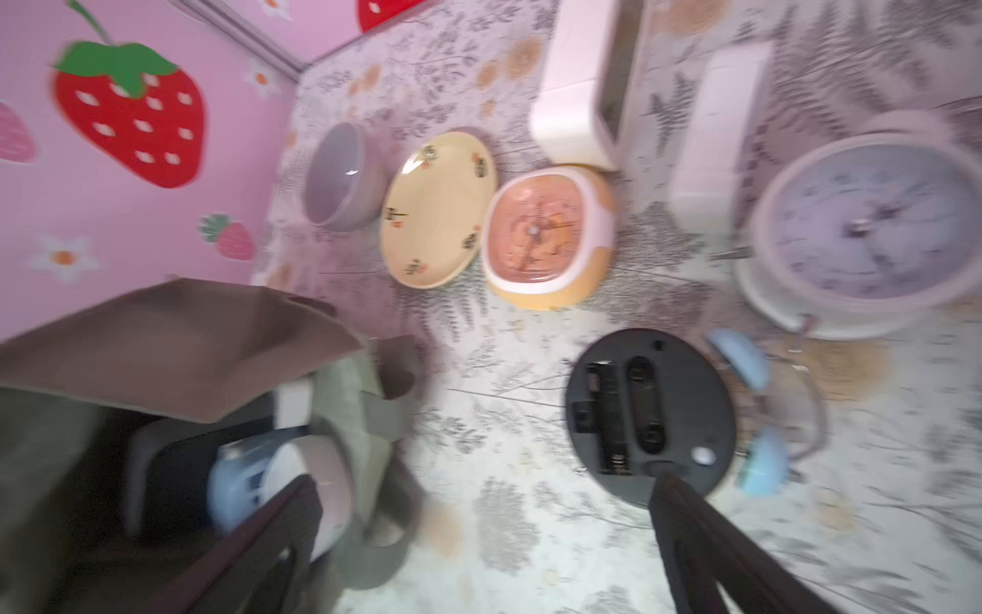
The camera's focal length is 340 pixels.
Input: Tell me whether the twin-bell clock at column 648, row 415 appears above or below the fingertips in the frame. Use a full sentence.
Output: In the frame, the twin-bell clock at column 648, row 415 is above the fingertips.
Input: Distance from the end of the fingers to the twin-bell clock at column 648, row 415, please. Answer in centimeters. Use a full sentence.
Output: From the end effector fingertips to the twin-bell clock at column 648, row 415 it is 11.8 cm.
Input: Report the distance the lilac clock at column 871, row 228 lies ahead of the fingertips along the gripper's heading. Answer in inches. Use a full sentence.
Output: Along the gripper's pointing direction, the lilac clock at column 871, row 228 lies ahead of the fingertips by 3.3 in.
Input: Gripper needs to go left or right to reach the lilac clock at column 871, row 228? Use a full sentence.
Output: To grasp the lilac clock at column 871, row 228, the jaws have to slide right.
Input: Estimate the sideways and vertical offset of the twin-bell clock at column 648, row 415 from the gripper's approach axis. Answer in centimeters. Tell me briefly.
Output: Go 8.3 cm to the right and 4.0 cm down.
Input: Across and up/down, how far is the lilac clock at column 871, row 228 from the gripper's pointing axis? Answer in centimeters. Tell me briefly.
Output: Move 16.5 cm to the right and 4.8 cm up.
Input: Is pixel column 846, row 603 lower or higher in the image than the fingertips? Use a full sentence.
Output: In the image, pixel column 846, row 603 appears lower than the fingertips.
